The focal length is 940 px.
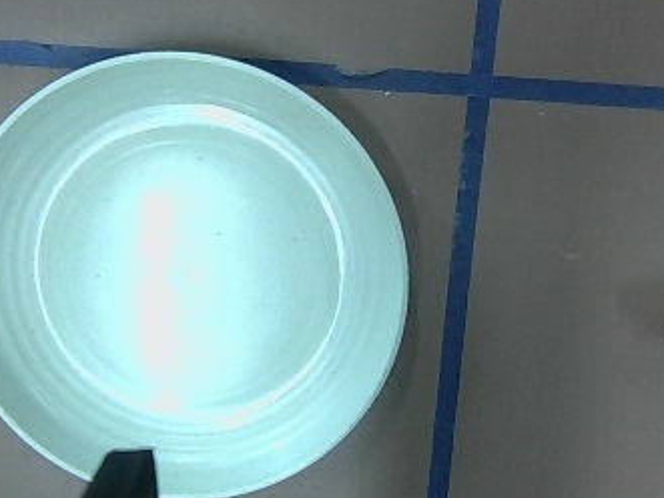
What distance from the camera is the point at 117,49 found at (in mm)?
407

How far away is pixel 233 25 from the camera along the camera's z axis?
1.324ft

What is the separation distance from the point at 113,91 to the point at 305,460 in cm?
18.2

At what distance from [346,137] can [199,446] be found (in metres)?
0.160

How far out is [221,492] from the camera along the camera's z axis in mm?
425

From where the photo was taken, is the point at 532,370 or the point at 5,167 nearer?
the point at 5,167

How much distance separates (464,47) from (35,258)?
21.0 centimetres

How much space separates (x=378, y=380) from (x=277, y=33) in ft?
0.516

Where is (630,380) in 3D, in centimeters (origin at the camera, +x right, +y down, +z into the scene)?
(14.0, 6.2, 43.6)

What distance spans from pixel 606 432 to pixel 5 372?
0.278m

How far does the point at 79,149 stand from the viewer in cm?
40.8

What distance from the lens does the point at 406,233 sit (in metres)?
0.422

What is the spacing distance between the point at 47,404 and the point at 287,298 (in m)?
0.118

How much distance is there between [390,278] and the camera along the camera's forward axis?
40.8 cm

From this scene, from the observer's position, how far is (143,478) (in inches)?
5.33

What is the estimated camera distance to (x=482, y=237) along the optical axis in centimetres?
42.2

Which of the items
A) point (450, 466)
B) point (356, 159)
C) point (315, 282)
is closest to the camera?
point (356, 159)

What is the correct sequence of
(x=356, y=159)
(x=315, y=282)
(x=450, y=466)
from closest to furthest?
(x=356, y=159) → (x=315, y=282) → (x=450, y=466)

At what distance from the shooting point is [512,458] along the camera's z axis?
0.447m

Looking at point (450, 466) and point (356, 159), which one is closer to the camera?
point (356, 159)

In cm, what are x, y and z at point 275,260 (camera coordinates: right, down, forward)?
(-2.5, 0.5, 42.1)

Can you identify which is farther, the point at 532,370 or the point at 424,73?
the point at 532,370

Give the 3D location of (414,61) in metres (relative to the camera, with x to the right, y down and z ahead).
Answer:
(0.036, -0.081, 0.405)
